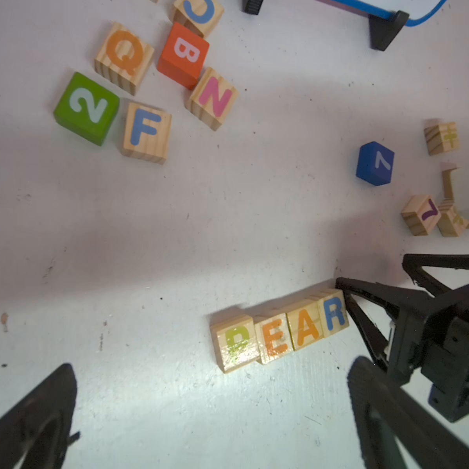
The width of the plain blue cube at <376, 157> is 0.032 metres.
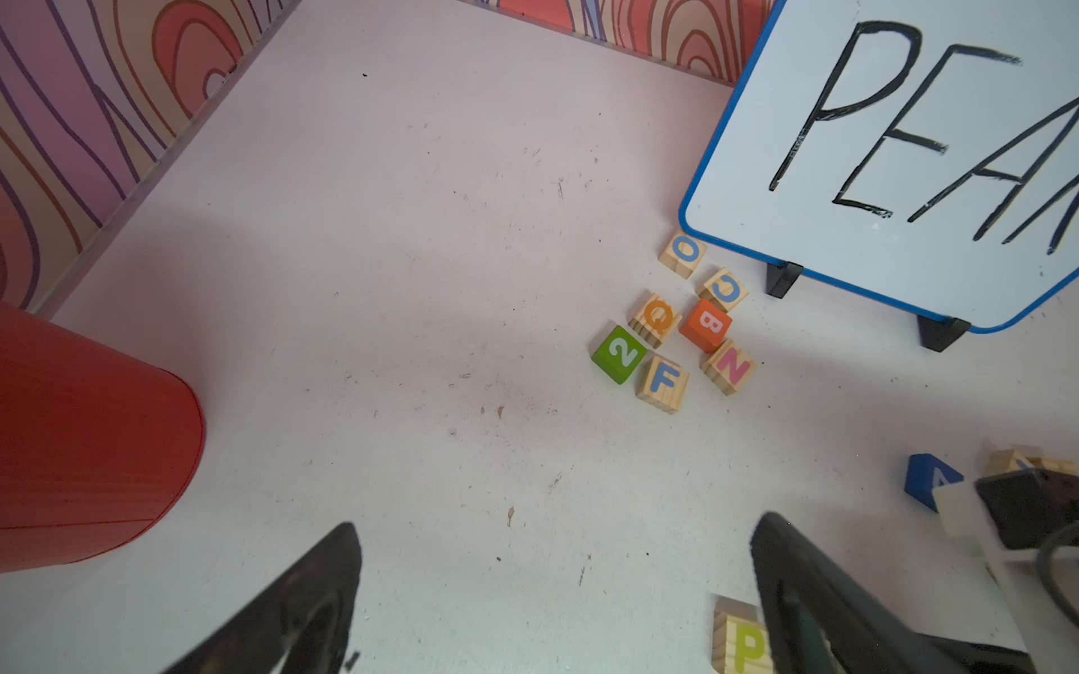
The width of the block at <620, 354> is 0.029 metres.
